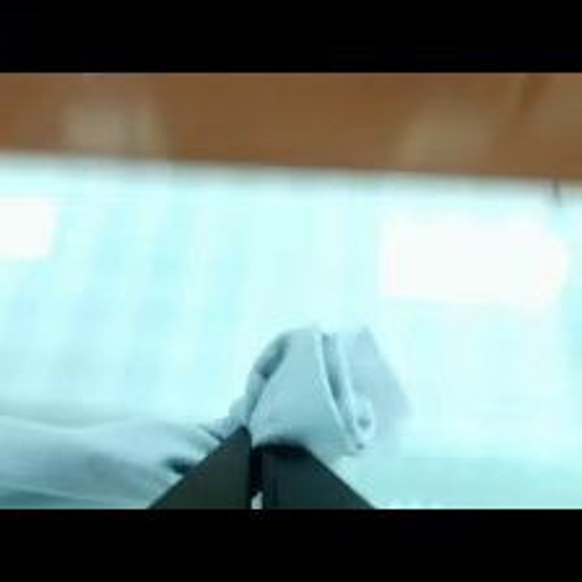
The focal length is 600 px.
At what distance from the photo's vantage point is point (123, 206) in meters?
0.809

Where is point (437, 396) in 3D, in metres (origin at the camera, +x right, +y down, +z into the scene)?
(0.205, 0.081, 0.659)

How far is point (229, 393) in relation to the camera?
0.667 m

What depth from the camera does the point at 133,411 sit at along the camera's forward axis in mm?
659

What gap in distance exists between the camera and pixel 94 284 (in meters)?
0.746

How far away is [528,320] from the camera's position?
0.702 metres

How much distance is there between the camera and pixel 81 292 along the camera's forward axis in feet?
2.428

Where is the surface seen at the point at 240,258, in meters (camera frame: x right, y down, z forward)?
(-0.016, -0.083, 0.760)

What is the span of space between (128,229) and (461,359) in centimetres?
44.9

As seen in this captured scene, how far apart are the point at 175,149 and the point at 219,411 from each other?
1.294ft

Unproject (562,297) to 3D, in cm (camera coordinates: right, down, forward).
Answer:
(37.1, -3.1, 71.6)

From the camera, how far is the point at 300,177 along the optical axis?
82.0 centimetres

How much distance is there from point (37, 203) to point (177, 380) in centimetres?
34.0

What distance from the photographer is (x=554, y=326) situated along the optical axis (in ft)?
2.289

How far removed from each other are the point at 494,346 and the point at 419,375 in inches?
3.82

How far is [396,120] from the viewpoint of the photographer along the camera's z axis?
78.7cm

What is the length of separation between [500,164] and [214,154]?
0.388 metres

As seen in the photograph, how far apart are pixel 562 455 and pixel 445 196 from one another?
1.179 feet
